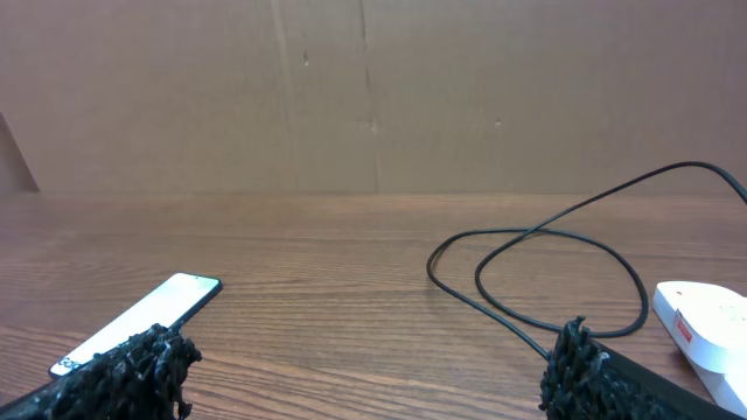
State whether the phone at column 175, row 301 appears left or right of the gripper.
Left, I think.
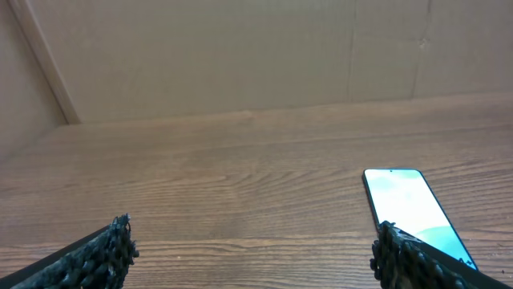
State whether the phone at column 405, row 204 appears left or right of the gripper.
Right, I think.
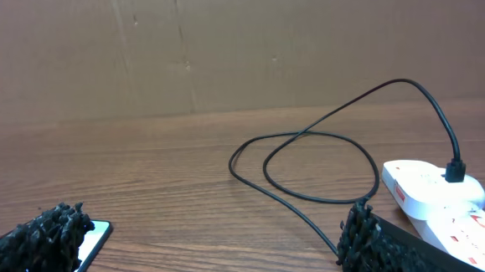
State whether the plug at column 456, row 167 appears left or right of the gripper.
Right, I think.
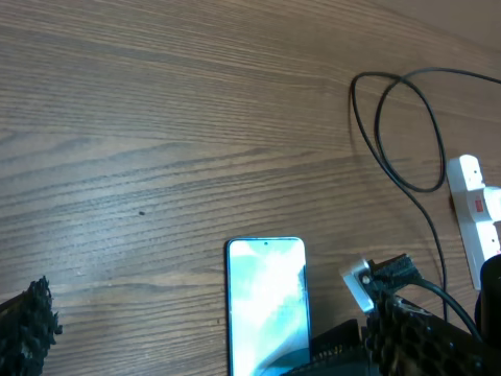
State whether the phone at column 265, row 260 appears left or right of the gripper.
Right, I think.
